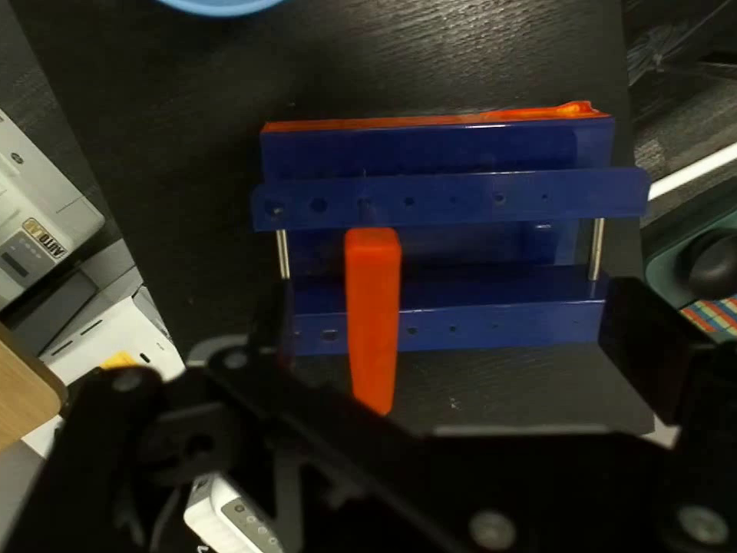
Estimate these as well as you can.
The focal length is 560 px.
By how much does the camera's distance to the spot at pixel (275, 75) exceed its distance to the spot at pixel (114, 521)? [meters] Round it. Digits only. 0.27
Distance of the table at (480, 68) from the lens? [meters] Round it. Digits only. 0.34
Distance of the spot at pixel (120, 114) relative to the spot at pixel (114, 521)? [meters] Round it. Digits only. 0.33
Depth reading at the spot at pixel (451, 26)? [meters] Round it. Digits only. 0.33
